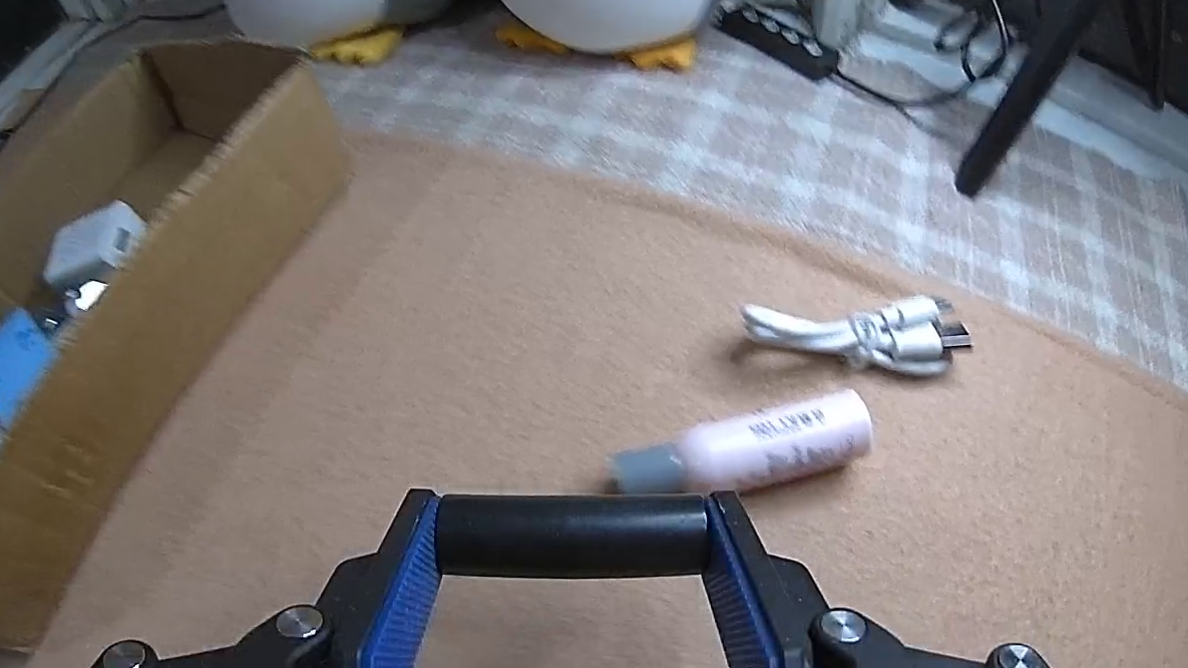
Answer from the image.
camera proximity the black tripod leg vs the power strip: the black tripod leg
the box distance from lens: 7 inches
nearer item, the black cylinder vs the pink bottle: the black cylinder
